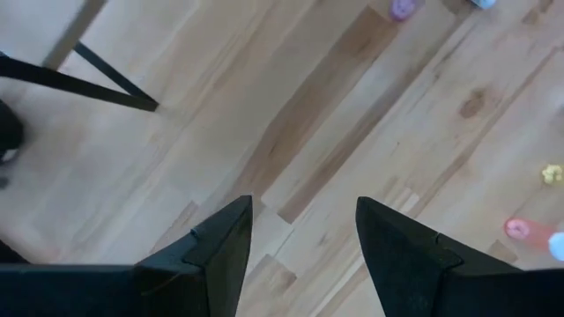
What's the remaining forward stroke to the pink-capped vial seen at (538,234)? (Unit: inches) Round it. Approx. 7 inches
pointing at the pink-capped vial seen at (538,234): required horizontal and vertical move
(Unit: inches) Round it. Right: 10 inches, down: 5 inches
